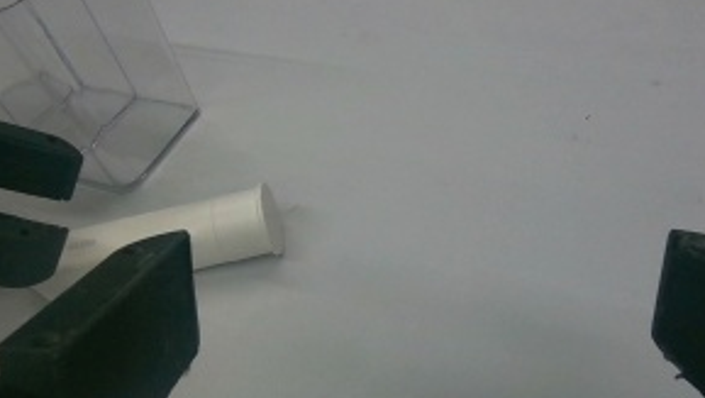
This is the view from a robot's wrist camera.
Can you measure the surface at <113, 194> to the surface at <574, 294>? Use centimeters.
19 cm.
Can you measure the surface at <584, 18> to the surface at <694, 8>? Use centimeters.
5 cm.
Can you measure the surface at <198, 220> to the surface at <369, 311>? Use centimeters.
7 cm.
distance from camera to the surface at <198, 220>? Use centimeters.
19 cm.
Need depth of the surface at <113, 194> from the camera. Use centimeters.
24 cm.
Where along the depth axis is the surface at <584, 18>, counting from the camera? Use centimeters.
27 cm.
